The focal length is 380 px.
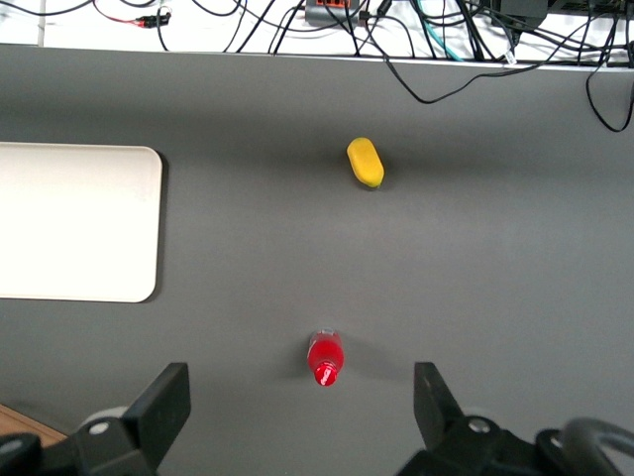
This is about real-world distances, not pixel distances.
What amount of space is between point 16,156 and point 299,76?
20.27 inches

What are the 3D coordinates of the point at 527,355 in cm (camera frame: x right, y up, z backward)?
(35.4, -20.1, -65.1)

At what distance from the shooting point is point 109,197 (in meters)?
0.657

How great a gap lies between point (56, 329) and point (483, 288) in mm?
735

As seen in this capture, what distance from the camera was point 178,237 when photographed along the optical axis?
2.151ft

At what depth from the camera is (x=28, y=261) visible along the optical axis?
65.0 cm

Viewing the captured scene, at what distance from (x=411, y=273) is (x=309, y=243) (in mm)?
183

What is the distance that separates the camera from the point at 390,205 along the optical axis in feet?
2.175

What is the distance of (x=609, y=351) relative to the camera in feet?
2.142

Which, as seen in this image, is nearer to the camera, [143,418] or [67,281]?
[143,418]

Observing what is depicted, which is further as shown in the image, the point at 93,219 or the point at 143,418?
the point at 93,219

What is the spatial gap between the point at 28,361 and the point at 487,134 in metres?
0.885

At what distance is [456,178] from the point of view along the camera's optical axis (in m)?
0.667

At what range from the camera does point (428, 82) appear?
67.6 cm

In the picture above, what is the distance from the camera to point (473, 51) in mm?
681

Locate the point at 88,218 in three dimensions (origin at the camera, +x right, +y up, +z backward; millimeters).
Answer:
(-403, 34, -655)
